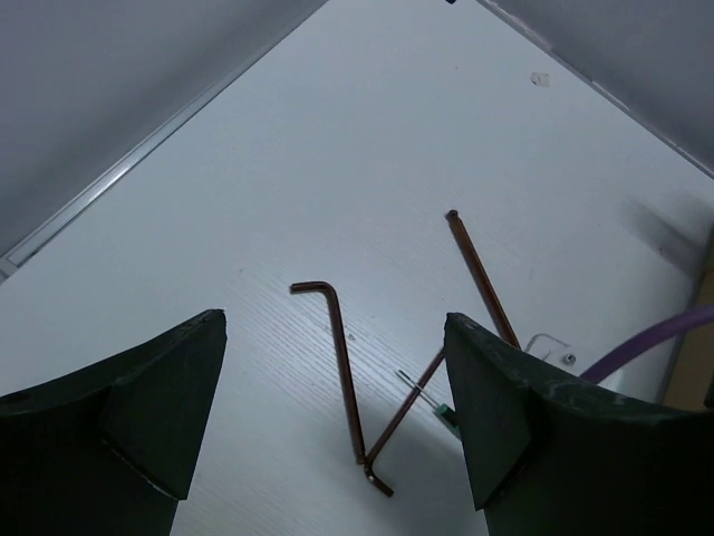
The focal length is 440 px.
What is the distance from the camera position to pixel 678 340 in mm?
486

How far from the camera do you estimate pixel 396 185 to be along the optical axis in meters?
0.46

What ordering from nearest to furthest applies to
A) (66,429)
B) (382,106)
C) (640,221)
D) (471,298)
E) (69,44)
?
(66,429) < (69,44) < (471,298) < (382,106) < (640,221)

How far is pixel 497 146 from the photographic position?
0.51 metres

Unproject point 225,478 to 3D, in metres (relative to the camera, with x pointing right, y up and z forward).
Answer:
(-0.094, -0.158, 0.334)

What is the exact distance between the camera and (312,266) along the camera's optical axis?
0.41 m

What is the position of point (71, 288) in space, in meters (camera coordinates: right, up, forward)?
(-0.225, -0.013, 0.352)

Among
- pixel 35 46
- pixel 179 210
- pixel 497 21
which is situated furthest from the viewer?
pixel 497 21

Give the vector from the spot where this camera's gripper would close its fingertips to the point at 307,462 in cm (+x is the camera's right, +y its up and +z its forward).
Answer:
(-2.8, -13.7, 20.3)

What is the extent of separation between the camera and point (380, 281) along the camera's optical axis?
420 millimetres

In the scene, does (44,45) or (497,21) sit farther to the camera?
(497,21)

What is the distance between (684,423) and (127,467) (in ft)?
0.30

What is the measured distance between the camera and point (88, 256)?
1.193 ft

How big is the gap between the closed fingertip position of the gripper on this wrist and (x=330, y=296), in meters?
0.25

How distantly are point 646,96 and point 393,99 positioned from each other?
382mm

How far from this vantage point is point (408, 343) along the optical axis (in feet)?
1.33

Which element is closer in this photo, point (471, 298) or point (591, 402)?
point (591, 402)

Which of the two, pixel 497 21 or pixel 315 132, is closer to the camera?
pixel 315 132

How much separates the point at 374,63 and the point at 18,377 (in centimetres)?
46.4

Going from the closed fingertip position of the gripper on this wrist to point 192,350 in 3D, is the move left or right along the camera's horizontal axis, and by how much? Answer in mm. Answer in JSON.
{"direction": "left", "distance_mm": 38}

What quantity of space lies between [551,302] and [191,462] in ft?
1.41

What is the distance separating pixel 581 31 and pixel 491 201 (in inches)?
12.24

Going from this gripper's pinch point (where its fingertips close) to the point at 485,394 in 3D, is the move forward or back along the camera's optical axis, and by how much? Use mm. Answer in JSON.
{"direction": "back", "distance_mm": 46}

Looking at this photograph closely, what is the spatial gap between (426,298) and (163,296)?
239 mm

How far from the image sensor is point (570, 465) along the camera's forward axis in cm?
6.4

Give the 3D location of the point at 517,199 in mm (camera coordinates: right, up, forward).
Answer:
(191, 83, 495)

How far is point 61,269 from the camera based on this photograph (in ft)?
1.17
